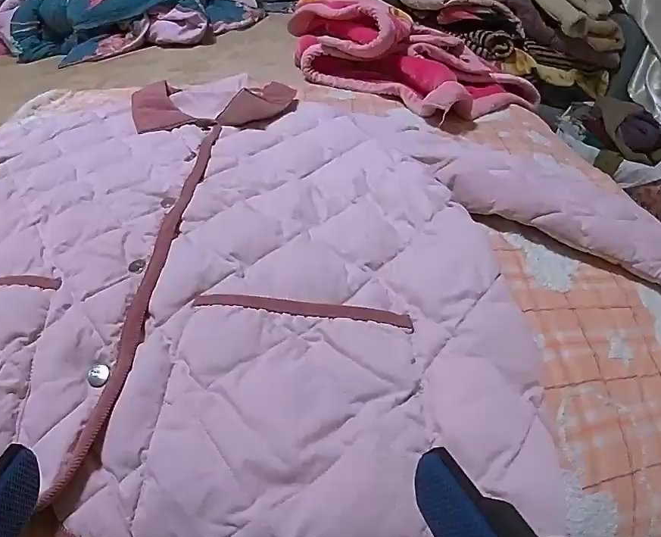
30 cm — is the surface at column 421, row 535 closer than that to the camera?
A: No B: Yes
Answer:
B
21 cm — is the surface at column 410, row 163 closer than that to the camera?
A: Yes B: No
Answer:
B
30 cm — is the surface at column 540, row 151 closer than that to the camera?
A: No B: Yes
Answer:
A
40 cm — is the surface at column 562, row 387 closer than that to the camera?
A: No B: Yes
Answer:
B
